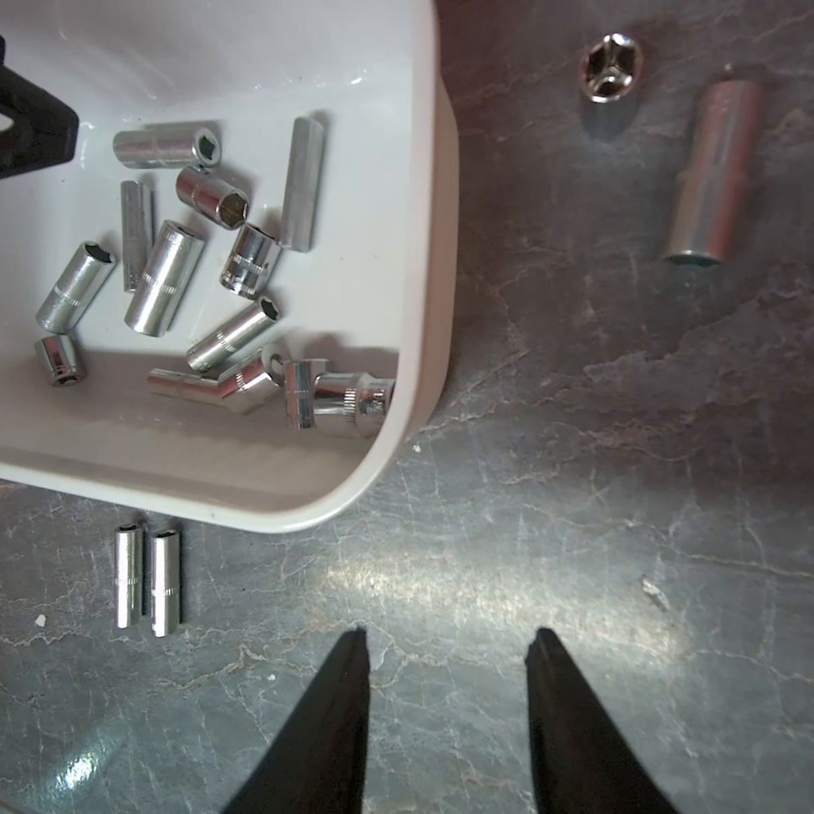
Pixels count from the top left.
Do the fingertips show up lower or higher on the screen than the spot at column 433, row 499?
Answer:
lower
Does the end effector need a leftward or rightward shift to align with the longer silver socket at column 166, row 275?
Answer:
left
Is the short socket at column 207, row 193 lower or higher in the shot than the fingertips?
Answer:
higher
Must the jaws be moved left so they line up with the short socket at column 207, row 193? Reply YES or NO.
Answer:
YES
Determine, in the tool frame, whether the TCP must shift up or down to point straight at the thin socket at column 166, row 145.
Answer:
up
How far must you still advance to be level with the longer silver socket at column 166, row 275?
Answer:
14.8 cm
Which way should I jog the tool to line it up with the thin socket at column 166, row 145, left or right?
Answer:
left
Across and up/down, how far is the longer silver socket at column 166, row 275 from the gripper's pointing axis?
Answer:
12.7 cm to the left / 4.2 cm up
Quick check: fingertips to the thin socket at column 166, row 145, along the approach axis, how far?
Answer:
16.8 cm
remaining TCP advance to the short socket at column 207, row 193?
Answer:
14.5 cm
